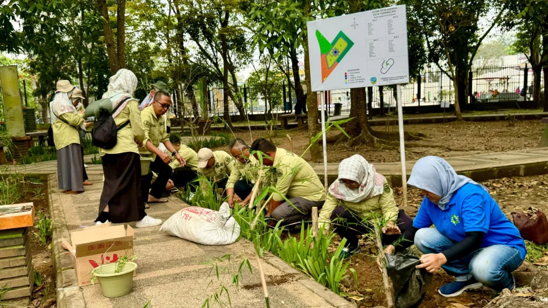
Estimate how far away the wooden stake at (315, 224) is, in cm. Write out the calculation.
Endpoints: (314, 206), (315, 238)
True size ≈ 23.5 cm
Size in pixels = √((315 - 314)² + (238 - 206)²) = 32 px
Focal length ≈ 480 px
Depth = focal length × true size / size in pixels = 480 × 23.5 / 32 = 352.5 cm
